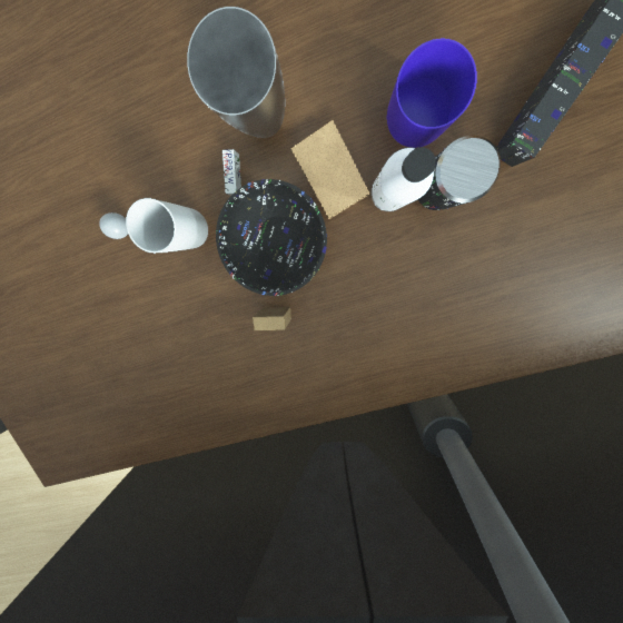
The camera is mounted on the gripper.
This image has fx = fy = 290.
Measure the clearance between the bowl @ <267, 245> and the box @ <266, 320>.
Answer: Around 34 mm
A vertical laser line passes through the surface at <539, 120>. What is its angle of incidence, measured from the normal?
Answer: Around 0°
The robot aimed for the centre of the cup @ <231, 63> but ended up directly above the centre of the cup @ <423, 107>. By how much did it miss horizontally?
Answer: Around 232 mm
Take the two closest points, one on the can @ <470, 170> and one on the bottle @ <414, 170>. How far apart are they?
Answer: Around 8 mm
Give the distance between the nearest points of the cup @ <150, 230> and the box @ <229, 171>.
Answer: Around 60 mm
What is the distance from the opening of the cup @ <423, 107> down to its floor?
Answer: Around 77 mm
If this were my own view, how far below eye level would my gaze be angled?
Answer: Around 75°
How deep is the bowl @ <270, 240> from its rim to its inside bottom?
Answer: Around 62 mm
